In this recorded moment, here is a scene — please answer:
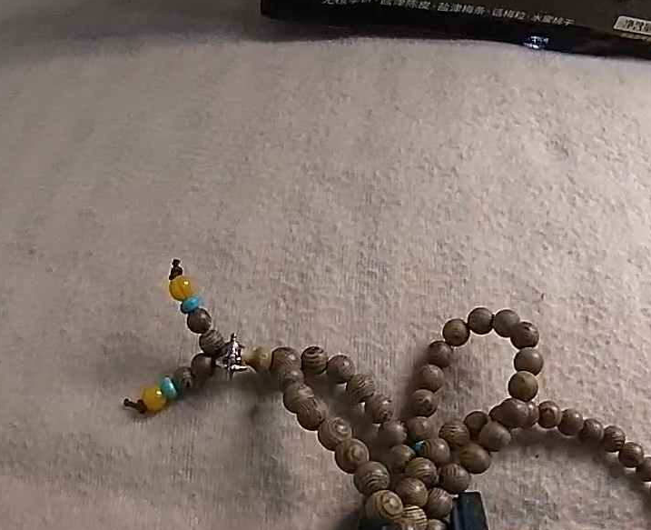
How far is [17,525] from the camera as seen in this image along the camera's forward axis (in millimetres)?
108

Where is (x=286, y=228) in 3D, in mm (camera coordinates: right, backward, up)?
(-11, -159, 10)

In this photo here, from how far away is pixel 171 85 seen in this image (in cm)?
19.9

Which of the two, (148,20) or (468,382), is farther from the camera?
(148,20)

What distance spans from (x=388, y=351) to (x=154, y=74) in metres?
0.144

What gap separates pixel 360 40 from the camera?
0.221 m

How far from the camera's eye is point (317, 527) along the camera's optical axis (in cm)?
11.1

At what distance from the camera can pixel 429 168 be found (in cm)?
17.6

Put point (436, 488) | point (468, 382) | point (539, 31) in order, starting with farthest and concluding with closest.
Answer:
point (539, 31), point (468, 382), point (436, 488)

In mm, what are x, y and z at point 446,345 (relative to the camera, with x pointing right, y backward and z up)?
(30, -135, -20)

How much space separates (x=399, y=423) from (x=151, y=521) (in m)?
0.061

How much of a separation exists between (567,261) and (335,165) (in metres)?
0.077

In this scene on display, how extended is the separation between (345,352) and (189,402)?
40 mm

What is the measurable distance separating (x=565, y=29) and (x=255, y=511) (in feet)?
0.766

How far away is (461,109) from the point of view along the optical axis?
0.196 meters

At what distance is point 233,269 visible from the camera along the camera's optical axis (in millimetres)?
150

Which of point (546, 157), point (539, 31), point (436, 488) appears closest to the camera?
point (436, 488)

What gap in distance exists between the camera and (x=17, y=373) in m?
0.131

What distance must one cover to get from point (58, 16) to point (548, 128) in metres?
0.231

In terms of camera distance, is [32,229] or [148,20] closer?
[32,229]

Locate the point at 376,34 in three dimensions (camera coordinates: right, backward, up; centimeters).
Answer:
(1.8, -22.5, 9.9)

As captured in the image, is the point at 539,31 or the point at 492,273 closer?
the point at 492,273

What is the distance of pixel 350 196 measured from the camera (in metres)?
0.167
